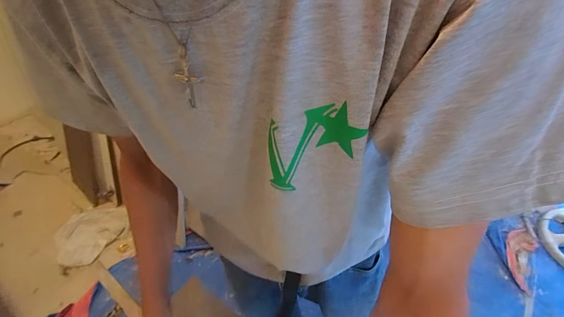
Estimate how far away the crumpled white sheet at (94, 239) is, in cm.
146.1
